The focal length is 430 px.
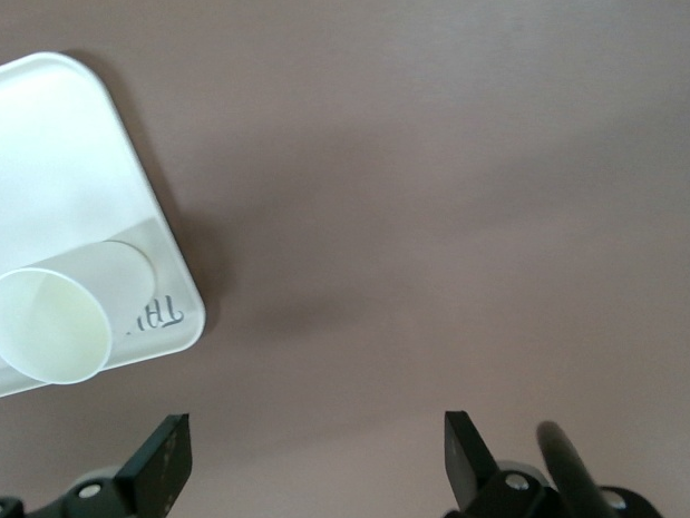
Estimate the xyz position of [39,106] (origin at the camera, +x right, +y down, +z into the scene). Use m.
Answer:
(-0.199, -0.100, 0.280)

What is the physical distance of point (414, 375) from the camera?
0.349 m

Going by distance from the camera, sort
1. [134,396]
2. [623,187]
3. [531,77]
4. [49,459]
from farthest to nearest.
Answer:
[49,459], [134,396], [623,187], [531,77]

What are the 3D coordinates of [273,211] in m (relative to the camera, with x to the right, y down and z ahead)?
(-0.051, -0.034, 0.306)

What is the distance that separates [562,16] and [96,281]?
0.321 metres

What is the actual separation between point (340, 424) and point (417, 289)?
141 mm

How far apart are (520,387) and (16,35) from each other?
0.435 meters

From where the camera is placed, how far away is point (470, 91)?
276mm

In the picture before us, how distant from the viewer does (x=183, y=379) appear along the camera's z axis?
357mm

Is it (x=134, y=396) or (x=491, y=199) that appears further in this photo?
(x=134, y=396)

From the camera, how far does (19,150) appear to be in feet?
0.953

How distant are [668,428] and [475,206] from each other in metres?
0.261

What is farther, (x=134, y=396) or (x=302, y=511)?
(x=302, y=511)

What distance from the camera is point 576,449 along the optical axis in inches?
14.49

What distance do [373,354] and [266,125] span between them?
7.48 inches

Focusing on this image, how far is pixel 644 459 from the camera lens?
36.9 cm

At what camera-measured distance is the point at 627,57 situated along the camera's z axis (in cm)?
26.6

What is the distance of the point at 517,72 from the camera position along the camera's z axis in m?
0.271

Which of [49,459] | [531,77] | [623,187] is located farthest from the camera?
[49,459]

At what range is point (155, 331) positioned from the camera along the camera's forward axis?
33.7 centimetres

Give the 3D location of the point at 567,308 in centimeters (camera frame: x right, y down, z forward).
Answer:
(16.9, 3.7, 32.4)

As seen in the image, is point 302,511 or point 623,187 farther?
point 302,511

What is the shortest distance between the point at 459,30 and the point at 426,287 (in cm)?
17.3
